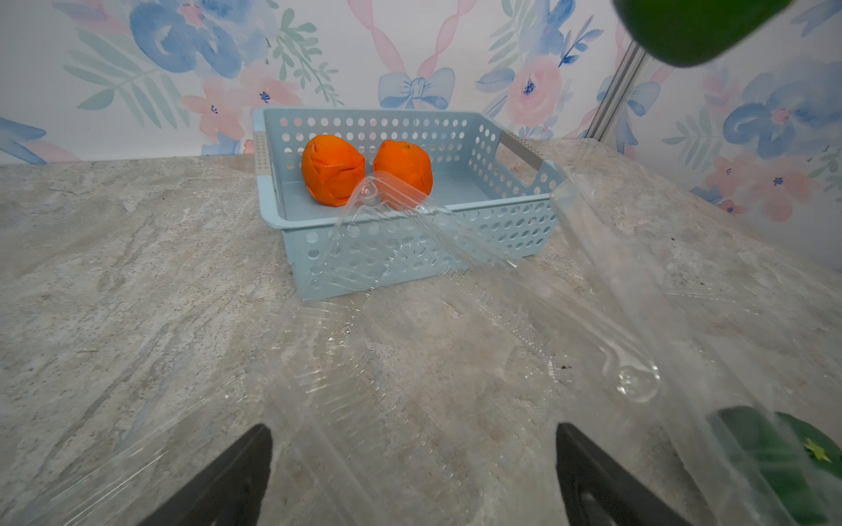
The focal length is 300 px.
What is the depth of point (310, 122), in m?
0.34
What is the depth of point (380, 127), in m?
0.39
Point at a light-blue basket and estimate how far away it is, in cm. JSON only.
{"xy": [504, 209], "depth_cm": 26.5}
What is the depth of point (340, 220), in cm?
20.7
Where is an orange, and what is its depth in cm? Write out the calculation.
Location: (331, 163)
Opposite edges: (311, 194), (348, 143)
Apparent span = √((348 − 311)² + (194 − 143)²) = 63 px
Actual span ≈ 6.8 cm
Depth = focal length × actual span ÷ apparent span = 300 × 6.8 ÷ 63 = 32.4 cm
